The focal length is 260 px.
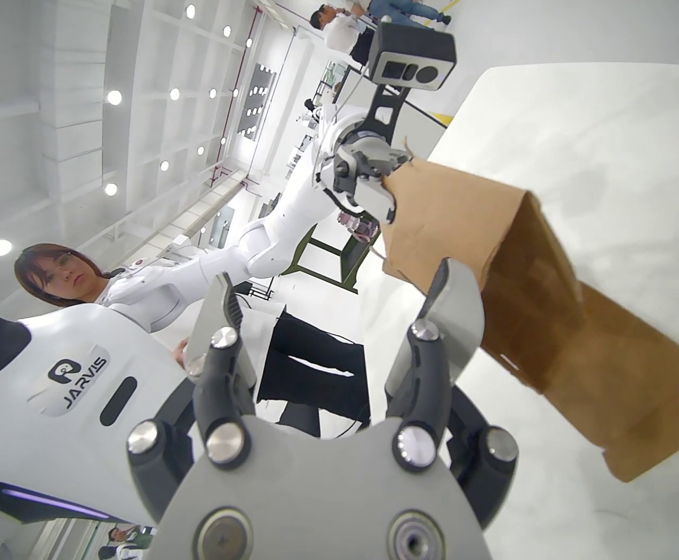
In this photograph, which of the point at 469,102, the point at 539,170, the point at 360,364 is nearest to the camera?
the point at 539,170

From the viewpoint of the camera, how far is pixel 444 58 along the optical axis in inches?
7.59

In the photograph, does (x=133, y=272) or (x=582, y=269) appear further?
(x=133, y=272)

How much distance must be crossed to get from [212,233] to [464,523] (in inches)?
247.76

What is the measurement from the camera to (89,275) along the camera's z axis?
28.05 inches

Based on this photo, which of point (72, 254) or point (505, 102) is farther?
point (72, 254)

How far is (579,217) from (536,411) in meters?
0.197

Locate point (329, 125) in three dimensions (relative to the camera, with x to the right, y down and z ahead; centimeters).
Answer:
(-0.4, -17.8, 32.4)

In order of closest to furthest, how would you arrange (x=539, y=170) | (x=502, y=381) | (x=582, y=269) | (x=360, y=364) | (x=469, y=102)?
(x=582, y=269) < (x=502, y=381) < (x=539, y=170) < (x=469, y=102) < (x=360, y=364)

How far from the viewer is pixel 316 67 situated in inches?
204.45

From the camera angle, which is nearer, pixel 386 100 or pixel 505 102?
pixel 386 100

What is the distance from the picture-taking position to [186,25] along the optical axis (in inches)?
154.00

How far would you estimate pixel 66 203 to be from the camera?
3484 mm

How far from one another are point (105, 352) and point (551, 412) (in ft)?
1.758

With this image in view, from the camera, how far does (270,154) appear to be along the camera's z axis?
19.100 ft

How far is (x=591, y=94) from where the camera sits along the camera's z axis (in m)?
0.258

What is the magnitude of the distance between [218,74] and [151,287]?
652.8 cm

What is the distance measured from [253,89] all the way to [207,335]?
707.8cm

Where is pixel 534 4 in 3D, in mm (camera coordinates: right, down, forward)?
(1210, -1535, 1306)

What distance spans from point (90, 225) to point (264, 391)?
510.4cm

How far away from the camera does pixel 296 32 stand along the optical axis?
5.167 m

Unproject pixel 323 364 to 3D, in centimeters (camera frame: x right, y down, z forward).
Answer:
(-3.5, 38.6, 95.1)

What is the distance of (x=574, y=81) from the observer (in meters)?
0.284
